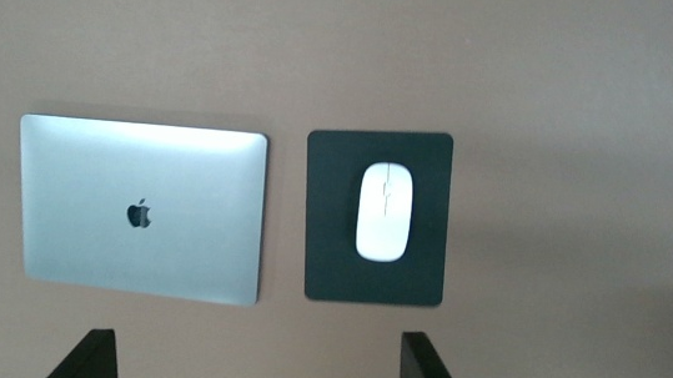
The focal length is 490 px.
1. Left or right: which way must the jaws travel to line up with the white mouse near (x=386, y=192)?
Right.
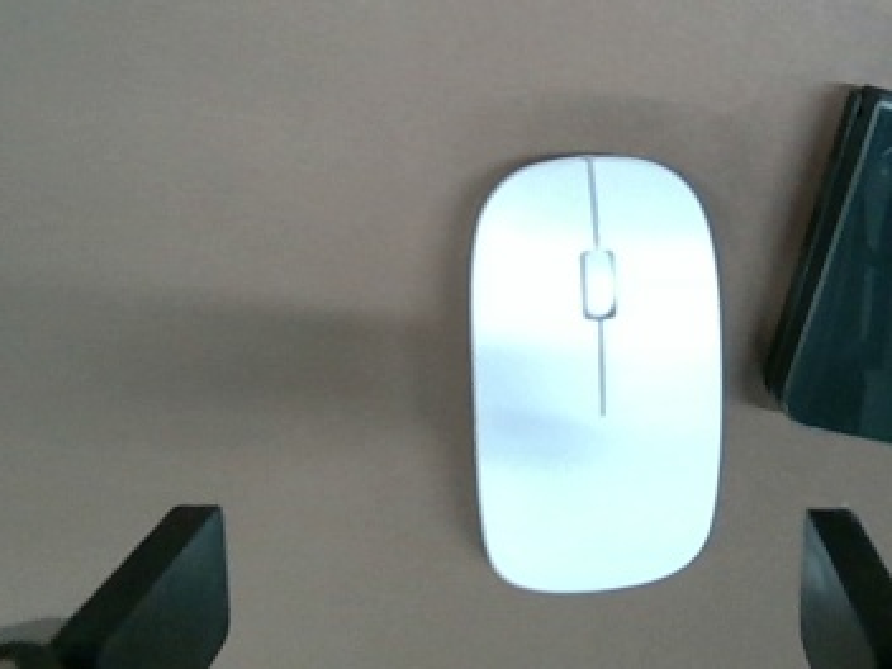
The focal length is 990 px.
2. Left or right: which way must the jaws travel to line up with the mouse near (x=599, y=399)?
Right.
